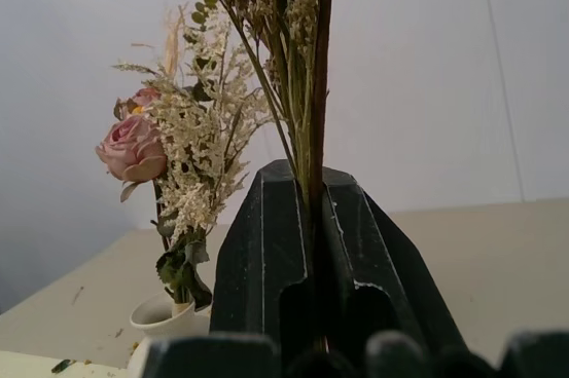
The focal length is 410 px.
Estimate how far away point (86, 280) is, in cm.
72.5
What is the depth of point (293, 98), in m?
0.08
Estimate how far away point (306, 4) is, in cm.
7.6
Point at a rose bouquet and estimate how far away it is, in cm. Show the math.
Position in the image: (180, 135)
Edges: (117, 120), (242, 160)
Size in the image = sqrt((242 - 117)**2 + (160 - 120)**2) = 131 px
Real size ~ 8.2 cm
Distance = focal length * real size / size in the image = 410 * 8.2 / 131 = 25.7 cm
